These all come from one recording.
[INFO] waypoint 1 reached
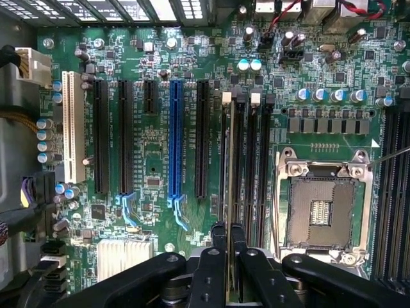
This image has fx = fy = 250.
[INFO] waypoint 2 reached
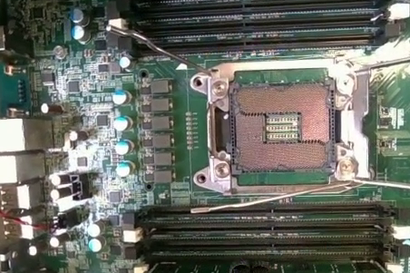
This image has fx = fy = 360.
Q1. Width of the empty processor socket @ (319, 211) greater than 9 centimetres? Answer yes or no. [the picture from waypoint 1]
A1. no

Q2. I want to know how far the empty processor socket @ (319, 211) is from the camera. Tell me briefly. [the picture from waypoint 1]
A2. Around 20.0 centimetres.

